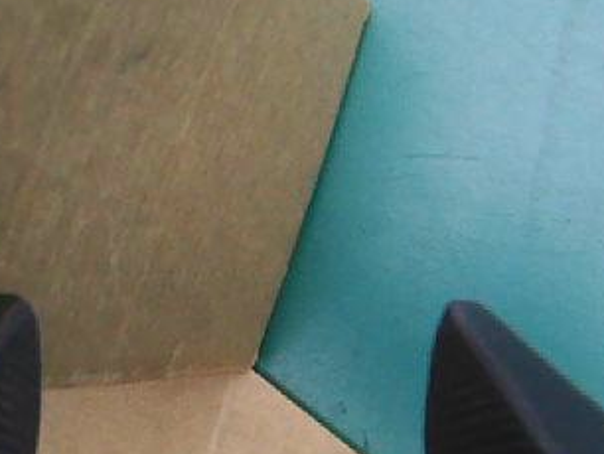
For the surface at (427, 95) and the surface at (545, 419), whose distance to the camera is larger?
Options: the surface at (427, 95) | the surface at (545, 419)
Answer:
the surface at (427, 95)
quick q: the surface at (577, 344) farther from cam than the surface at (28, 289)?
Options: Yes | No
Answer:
Yes
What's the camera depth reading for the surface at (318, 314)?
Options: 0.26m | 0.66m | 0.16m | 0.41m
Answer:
0.26m
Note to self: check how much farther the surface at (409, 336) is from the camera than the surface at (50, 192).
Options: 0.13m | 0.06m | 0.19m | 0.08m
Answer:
0.13m
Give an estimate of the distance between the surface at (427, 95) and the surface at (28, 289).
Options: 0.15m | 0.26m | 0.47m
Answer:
0.15m
